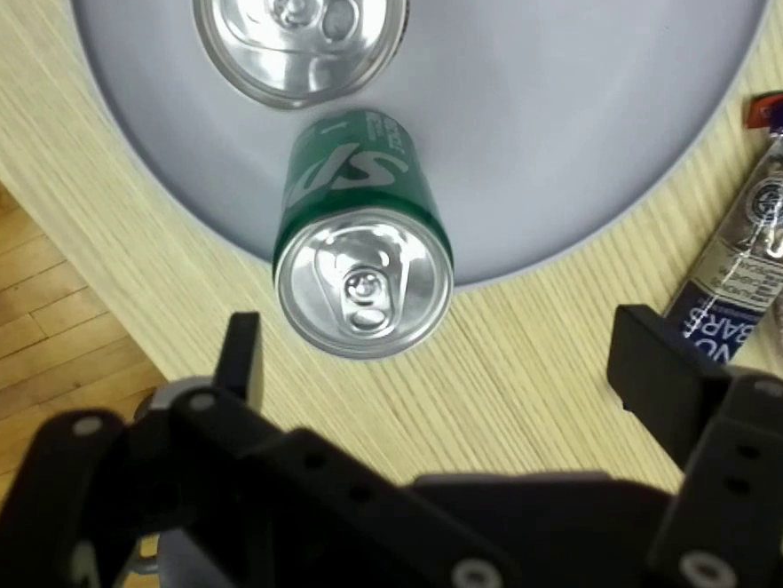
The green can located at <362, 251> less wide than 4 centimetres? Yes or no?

no

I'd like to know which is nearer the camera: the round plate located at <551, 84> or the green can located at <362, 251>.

green can

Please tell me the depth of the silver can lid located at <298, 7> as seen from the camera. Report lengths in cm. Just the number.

16.1

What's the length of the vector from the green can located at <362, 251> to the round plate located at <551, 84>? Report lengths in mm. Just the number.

135

